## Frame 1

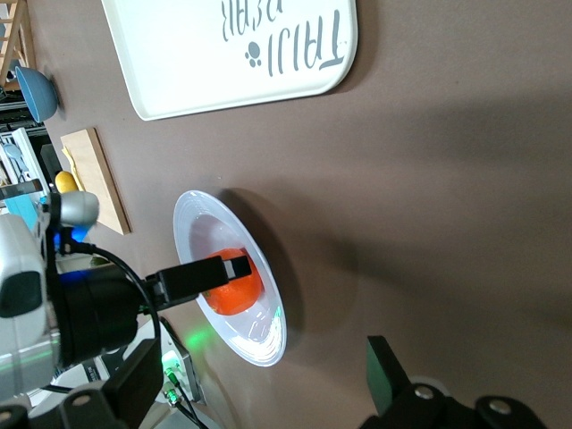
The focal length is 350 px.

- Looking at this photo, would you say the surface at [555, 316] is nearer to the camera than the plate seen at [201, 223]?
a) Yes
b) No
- a
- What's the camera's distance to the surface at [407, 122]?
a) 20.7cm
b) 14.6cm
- a
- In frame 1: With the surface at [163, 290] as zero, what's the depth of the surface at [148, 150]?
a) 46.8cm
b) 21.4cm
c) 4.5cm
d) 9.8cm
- b
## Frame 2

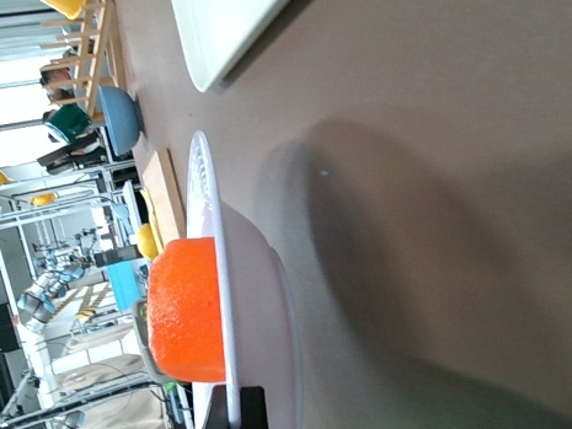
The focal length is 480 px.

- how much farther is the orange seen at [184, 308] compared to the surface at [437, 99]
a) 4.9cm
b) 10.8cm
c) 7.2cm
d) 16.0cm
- a
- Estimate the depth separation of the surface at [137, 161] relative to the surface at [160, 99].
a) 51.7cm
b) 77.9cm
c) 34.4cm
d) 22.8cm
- a
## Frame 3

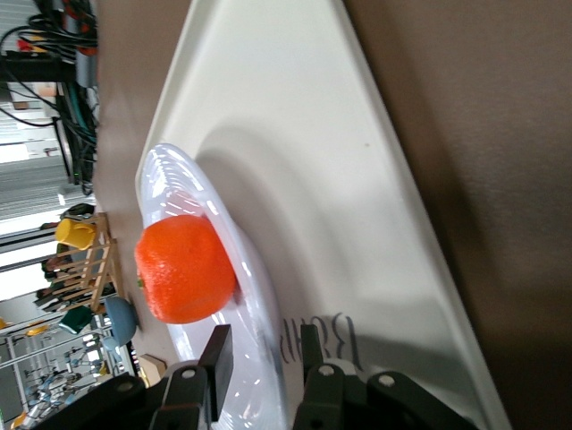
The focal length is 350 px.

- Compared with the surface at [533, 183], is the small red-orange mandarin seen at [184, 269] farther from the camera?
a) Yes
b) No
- a
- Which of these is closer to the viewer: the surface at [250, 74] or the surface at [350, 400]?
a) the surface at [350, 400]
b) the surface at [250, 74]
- a
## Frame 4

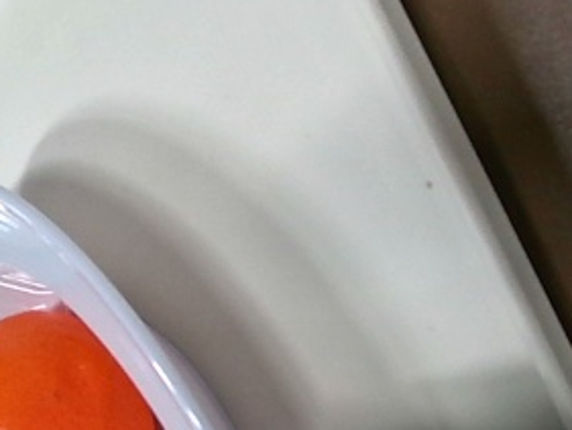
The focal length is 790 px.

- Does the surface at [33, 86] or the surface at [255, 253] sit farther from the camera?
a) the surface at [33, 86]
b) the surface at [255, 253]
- a
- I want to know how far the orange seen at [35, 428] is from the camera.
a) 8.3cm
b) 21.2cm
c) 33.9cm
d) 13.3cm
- b
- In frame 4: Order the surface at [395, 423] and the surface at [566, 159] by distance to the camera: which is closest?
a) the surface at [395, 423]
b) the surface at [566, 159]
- b
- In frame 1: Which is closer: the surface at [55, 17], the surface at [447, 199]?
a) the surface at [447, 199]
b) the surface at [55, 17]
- a
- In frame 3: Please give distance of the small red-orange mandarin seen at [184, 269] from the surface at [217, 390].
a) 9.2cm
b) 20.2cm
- a
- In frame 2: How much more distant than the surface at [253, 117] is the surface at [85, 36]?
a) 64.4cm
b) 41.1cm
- a
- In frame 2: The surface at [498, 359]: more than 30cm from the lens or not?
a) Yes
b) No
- b
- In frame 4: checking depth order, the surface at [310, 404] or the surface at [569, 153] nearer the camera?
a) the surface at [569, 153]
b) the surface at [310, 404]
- a
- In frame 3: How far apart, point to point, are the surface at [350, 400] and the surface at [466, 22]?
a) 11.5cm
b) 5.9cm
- a
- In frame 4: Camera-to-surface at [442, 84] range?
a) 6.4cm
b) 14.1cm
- b
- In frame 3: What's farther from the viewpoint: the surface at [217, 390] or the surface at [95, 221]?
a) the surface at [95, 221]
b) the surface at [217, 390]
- a
